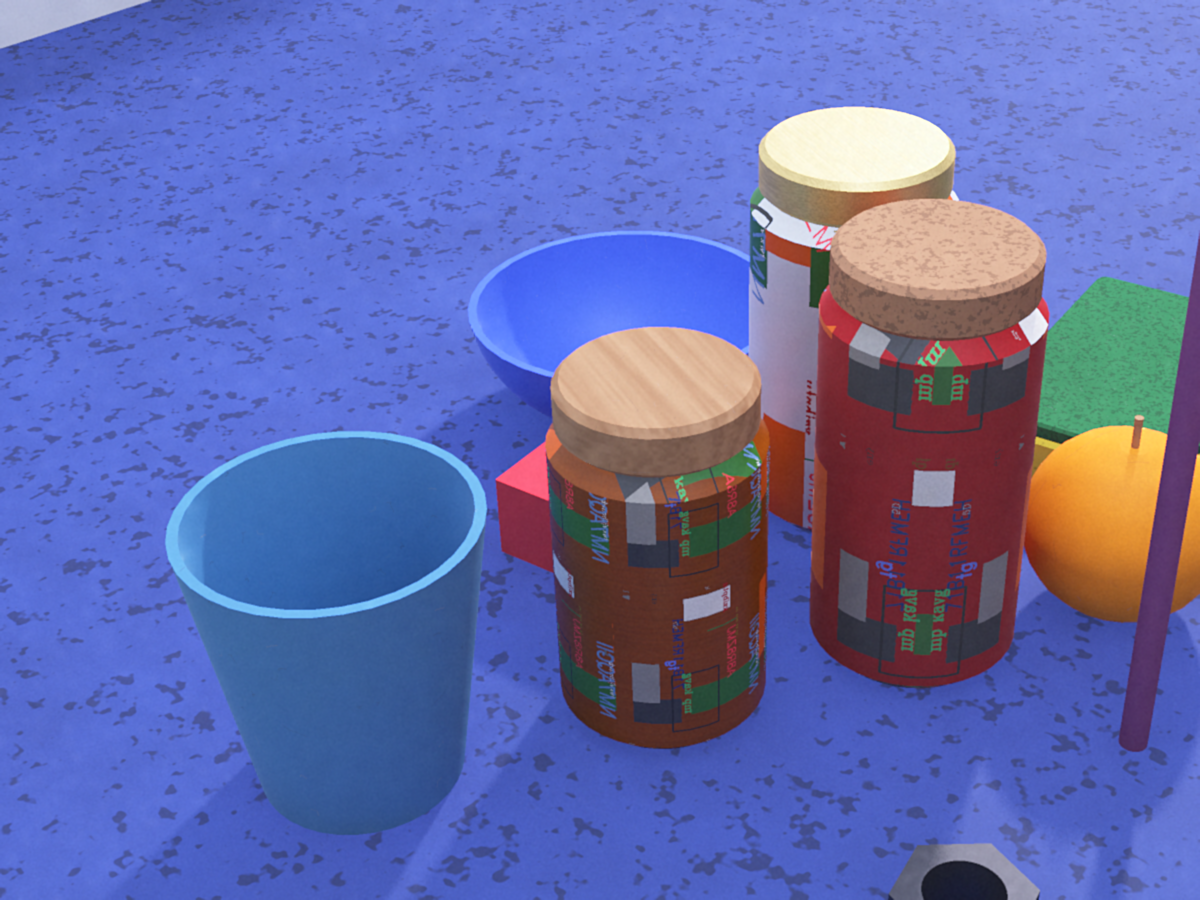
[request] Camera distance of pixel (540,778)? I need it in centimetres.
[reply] About 50.8 centimetres
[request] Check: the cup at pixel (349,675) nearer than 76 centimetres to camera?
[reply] Yes
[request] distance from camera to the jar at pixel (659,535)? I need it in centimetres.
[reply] About 46.7 centimetres
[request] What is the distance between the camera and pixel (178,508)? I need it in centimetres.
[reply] About 47.6 centimetres
